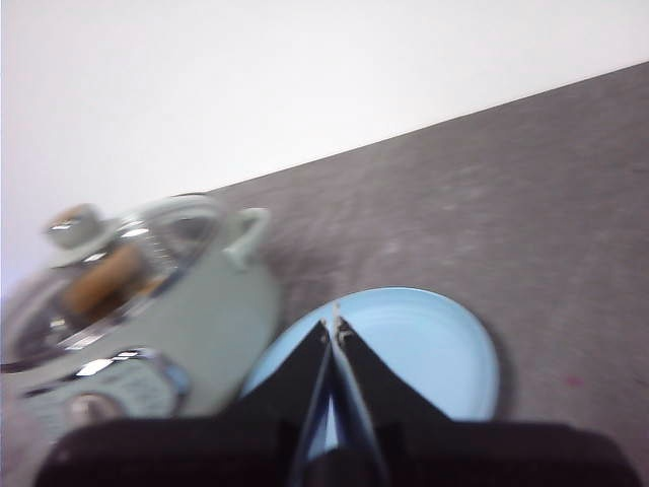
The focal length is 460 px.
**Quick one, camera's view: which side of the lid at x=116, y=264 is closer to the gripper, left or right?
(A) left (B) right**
(B) right

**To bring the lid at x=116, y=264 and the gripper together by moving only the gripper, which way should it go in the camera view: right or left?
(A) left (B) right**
(A) left

